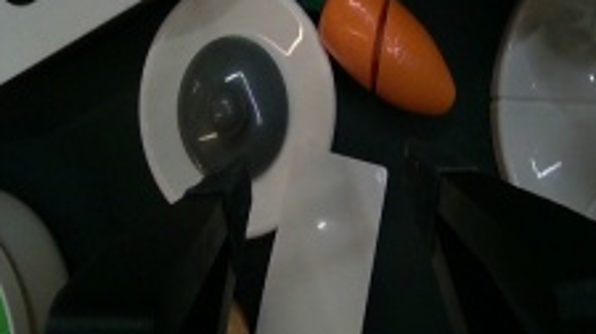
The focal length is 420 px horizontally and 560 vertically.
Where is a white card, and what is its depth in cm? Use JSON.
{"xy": [329, 284], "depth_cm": 21.7}
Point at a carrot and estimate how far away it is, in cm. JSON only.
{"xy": [393, 38], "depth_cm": 19.9}
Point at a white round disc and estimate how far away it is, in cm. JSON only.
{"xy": [305, 83], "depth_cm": 21.4}
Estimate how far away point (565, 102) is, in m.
0.220
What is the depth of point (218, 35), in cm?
21.4
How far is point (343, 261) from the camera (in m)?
0.217
